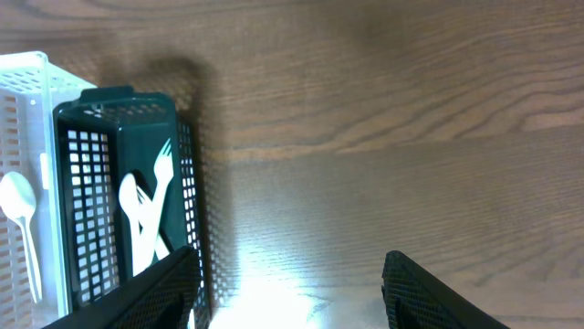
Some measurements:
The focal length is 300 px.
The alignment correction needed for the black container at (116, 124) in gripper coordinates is 214 mm left and 36 mm down.
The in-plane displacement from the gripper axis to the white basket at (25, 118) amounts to 338 mm left and 32 mm down.
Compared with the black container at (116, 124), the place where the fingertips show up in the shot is lower.
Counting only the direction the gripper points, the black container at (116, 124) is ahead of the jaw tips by 274 mm.
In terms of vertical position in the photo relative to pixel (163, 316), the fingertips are further up.
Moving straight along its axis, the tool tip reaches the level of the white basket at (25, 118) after 289 mm.
